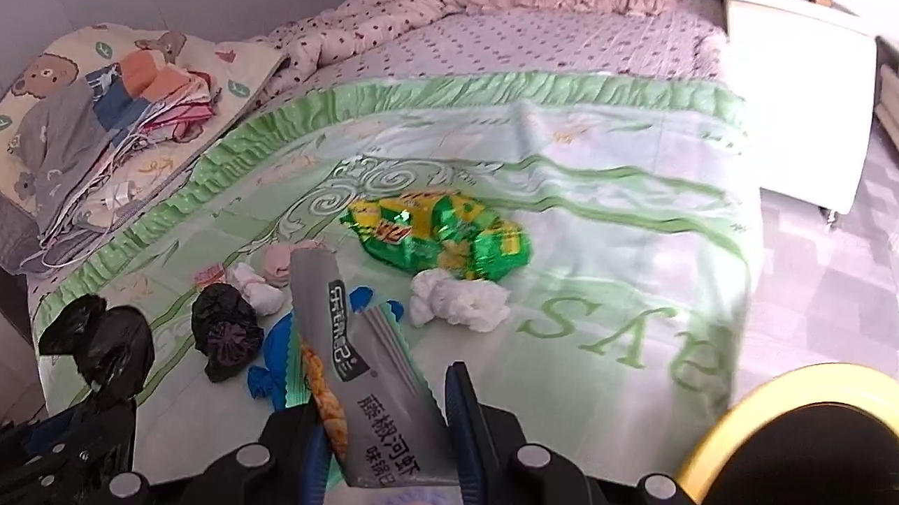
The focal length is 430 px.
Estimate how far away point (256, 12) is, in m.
1.873
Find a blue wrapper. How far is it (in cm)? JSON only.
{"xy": [273, 364], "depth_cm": 33.6}
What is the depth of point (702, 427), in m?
0.213
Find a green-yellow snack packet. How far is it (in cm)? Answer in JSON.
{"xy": [441, 232], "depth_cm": 37.6}
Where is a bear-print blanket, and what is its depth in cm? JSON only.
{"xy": [48, 77], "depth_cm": 91.0}
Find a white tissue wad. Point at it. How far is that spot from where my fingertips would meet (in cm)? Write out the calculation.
Where the fingertips would meet: at (397, 384), depth ≈ 12.9 cm
White tissue wad: at (462, 302), depth ≈ 31.8 cm
Ahead = object depth − fingertip depth = 31.8 − 12.9 = 18.9 cm
Right of the fingertips ≈ 5.0 cm
Down from the fingertips ≈ -0.9 cm
Distance = √(ahead² + right² + down²) = √(18.9² + 5.0² + (-0.9)²) = 19.6 cm
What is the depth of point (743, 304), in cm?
27.6
